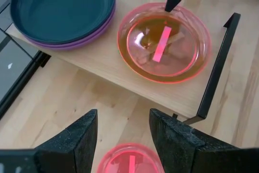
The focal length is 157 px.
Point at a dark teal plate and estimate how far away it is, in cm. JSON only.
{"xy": [61, 17], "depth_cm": 29.0}
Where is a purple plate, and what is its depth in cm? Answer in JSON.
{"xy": [79, 44], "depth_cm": 27.0}
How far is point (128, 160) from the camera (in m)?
0.354
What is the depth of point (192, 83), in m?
0.259
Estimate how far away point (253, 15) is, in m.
0.469
